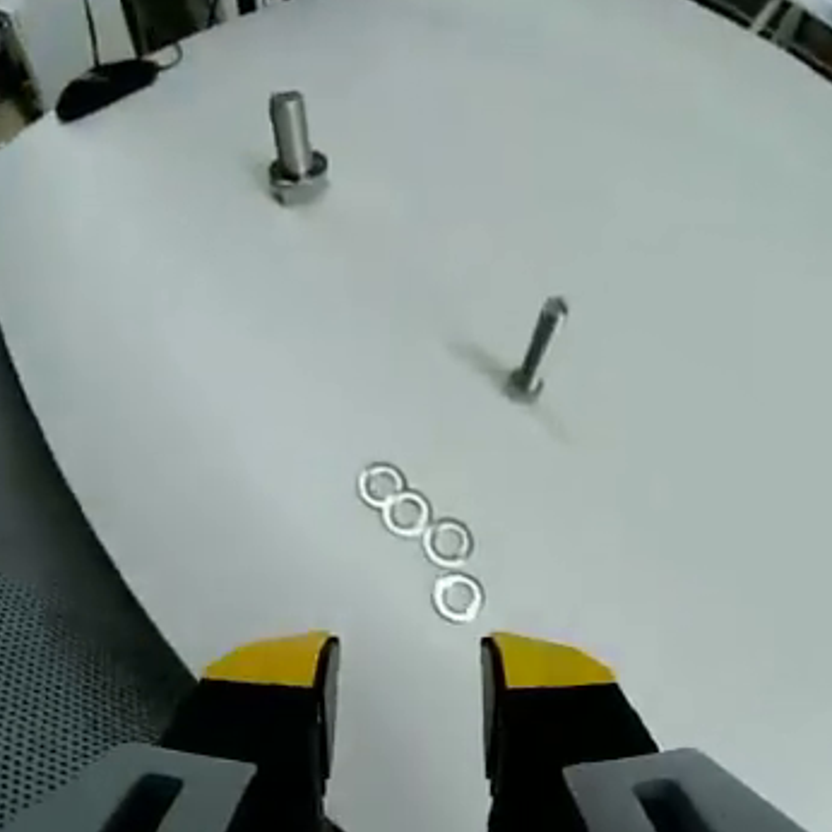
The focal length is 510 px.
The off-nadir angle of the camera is 27°.
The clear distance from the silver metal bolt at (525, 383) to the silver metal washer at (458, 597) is 7.9 centimetres.
